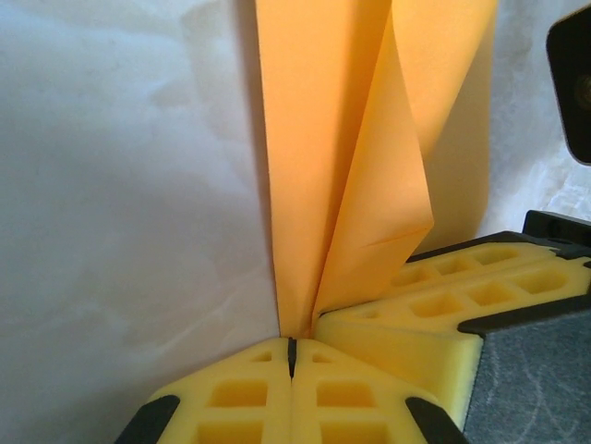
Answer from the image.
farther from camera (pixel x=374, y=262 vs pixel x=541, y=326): pixel x=374, y=262
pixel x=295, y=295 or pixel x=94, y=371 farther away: pixel x=295, y=295
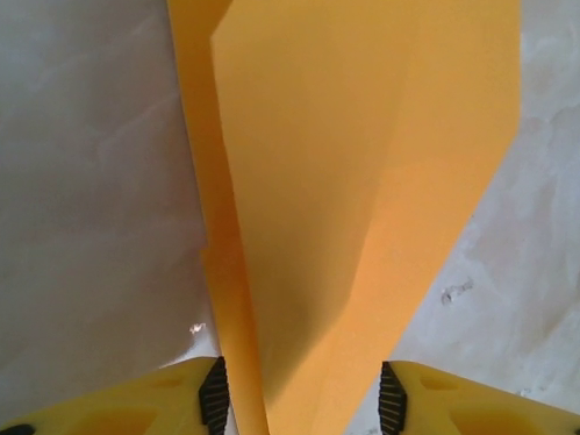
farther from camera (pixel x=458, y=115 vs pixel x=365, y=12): pixel x=458, y=115
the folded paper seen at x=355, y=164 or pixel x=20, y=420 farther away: the folded paper seen at x=355, y=164
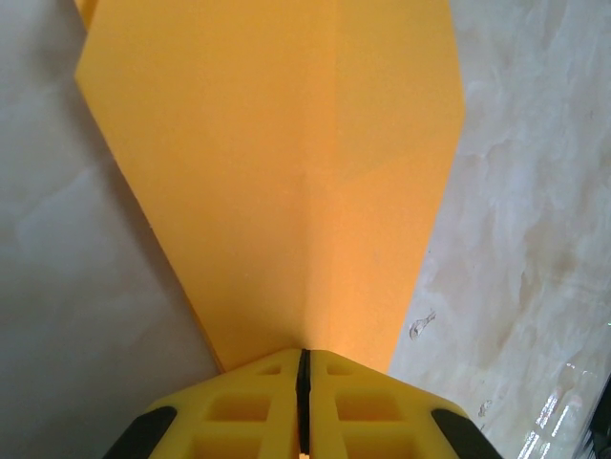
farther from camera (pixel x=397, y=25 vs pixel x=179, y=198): pixel x=397, y=25
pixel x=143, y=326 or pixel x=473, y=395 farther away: pixel x=473, y=395
